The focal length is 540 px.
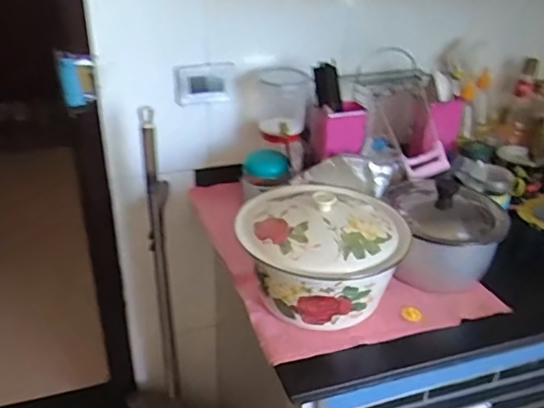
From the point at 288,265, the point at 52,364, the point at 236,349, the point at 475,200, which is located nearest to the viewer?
the point at 288,265

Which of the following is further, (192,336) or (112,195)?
(192,336)

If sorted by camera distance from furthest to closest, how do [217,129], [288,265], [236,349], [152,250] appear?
1. [236,349]
2. [217,129]
3. [152,250]
4. [288,265]

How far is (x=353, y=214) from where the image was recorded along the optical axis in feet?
2.783

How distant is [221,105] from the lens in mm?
1191

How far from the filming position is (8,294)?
2.187 m

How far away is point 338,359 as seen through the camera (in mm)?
940

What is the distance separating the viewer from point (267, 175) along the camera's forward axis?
1.074 meters

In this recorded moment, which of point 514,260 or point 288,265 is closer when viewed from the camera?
point 288,265

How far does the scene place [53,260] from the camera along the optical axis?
227.2cm

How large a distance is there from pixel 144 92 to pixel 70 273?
138.6cm

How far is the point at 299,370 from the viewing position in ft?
3.147

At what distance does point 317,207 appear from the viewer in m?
0.846

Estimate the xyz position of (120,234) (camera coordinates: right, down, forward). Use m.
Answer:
(-0.352, 0.070, 1.249)

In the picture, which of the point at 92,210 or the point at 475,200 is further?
the point at 92,210

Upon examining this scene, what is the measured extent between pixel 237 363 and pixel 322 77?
0.837 m

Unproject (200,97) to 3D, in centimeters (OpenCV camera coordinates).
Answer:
(-15.6, -23.2, 117.2)

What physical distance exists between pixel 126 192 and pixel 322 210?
55.7cm

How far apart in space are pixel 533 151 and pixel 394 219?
2.153ft

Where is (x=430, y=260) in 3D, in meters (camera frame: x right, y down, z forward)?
(0.285, 0.101, 0.996)

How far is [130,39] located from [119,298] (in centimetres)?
63.2

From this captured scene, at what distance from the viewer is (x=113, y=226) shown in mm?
1242

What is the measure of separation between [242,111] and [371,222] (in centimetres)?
47.7
